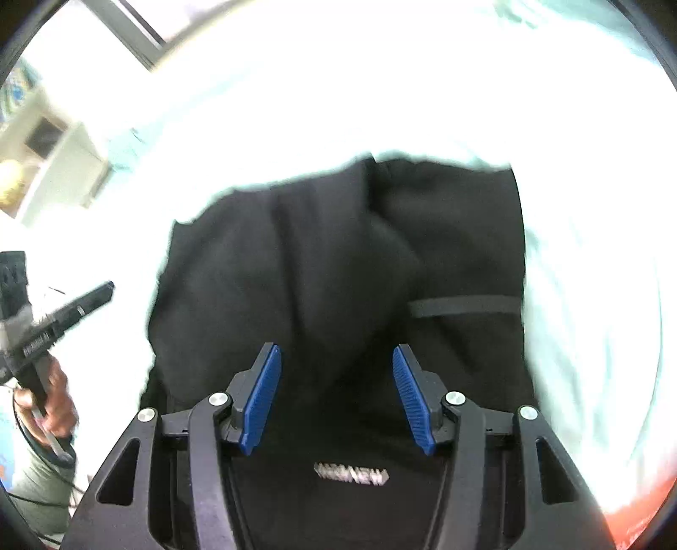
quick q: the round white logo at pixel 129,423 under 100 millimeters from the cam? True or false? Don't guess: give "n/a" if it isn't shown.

n/a

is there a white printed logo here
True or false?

true

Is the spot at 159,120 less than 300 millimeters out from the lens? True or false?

false

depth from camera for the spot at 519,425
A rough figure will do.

59 millimeters

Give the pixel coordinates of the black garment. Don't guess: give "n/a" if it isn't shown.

338,253

